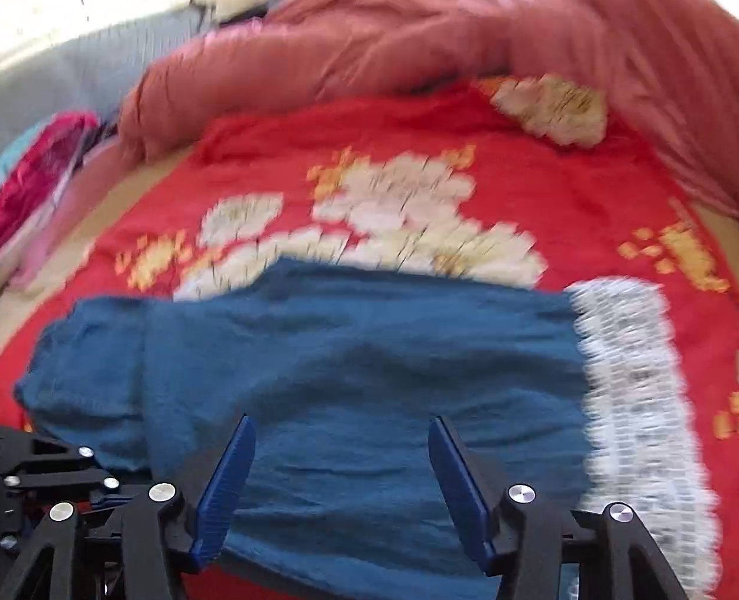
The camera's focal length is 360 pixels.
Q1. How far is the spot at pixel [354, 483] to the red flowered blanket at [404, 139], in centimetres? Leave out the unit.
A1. 46.0

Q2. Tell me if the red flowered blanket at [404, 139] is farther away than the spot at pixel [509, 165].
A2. Yes

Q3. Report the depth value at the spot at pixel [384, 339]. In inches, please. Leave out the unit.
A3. 8.2

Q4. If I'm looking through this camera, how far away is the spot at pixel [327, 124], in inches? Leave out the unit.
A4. 21.0

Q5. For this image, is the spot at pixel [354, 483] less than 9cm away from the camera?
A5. No

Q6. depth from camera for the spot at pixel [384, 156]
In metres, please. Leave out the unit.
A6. 0.453

